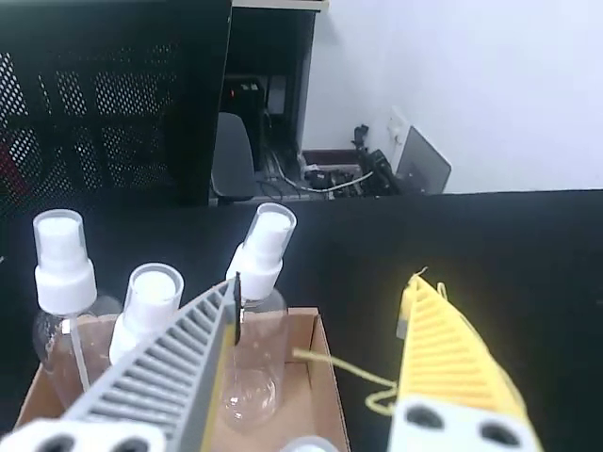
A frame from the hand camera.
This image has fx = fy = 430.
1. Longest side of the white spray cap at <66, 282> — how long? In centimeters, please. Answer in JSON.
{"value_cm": 4.5}
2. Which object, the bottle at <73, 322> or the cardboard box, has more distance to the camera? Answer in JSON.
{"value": "cardboard box"}
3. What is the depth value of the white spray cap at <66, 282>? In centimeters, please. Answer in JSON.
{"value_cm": 17.6}
